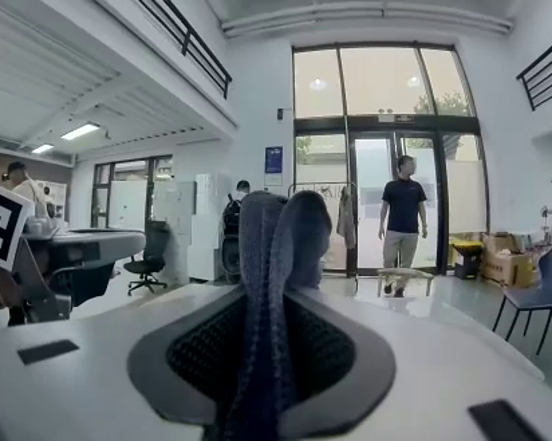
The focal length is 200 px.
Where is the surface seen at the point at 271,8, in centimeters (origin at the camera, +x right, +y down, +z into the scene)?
(-4.7, -421.4, 277.2)

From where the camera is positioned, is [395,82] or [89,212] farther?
[89,212]

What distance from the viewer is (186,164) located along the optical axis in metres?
3.419

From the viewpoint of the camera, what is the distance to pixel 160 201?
312.3 centimetres

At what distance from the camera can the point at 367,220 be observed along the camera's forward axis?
10.050 ft

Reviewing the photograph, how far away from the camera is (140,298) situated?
2488mm

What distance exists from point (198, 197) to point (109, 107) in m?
2.013

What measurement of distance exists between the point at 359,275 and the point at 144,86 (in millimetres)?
3819

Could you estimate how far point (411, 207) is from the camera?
212.5 centimetres

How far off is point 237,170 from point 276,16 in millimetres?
2903

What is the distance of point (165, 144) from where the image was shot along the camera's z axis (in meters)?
3.500

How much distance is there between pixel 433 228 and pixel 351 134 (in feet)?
6.609

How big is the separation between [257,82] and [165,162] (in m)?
2.458

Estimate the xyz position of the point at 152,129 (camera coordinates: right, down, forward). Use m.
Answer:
(-2.342, -1.654, 3.183)

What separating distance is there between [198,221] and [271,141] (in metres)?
1.679

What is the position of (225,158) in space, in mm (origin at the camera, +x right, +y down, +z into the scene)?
(-847, -1026, 3237)

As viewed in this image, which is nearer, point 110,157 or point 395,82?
point 395,82

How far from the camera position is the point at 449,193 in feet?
8.841

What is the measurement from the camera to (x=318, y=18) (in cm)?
246.8

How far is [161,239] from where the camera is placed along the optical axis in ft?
9.825

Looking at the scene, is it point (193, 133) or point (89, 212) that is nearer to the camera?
point (193, 133)
